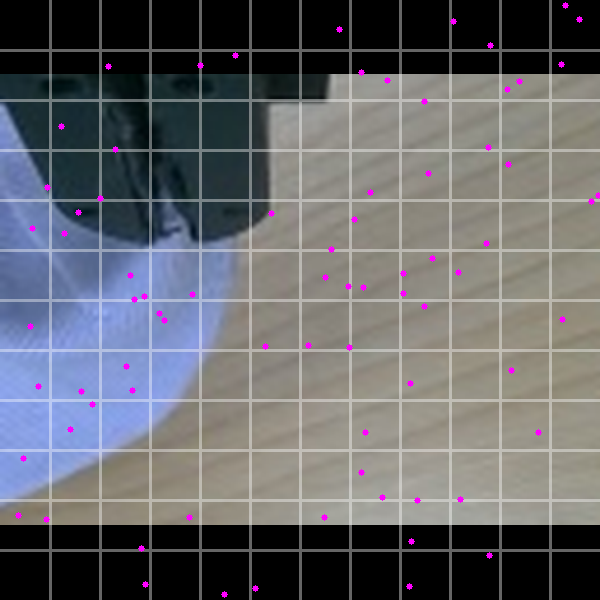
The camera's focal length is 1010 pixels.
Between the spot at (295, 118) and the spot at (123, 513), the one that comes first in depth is the spot at (295, 118).
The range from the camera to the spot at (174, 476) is 26.0 cm.
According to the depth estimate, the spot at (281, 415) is 24.1 cm from the camera.
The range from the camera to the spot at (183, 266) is 11.6 cm.
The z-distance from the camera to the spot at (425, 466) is 24.2 cm.
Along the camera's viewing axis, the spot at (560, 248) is 20.0 cm out.
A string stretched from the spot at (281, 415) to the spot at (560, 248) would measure 7.8 cm.
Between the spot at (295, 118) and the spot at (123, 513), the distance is 12.9 cm.
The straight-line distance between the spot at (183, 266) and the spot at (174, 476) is 15.3 cm.
